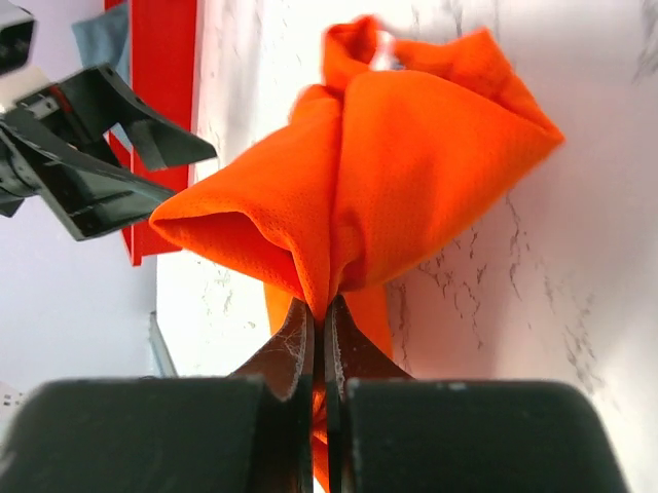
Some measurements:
Q: What depth would a depth sensor at the camera report for the spot at pixel x=297, y=186? A rough figure will do.
A: 13 cm
Q: What depth would a depth sensor at the camera report for the spot at pixel x=443, y=179? A rough figure will do.
A: 14 cm
Q: What depth would a depth sensor at the camera report for the spot at pixel x=138, y=256? A rough figure will do.
A: 59 cm
Q: What depth would a depth sensor at the camera report for the spot at pixel x=436, y=104? A rough figure will do.
A: 15 cm
Q: What depth would a depth sensor at the camera report for the spot at pixel x=63, y=26? A rough figure will do.
A: 65 cm
Q: What depth would a depth sensor at the camera report for the spot at pixel x=640, y=143? A rough figure will do.
A: 13 cm
Q: If you measured straight from the spot at pixel x=63, y=26 to the spot at pixel x=138, y=256 with a ruler, what would you get? A rough figure will do.
A: 41 cm
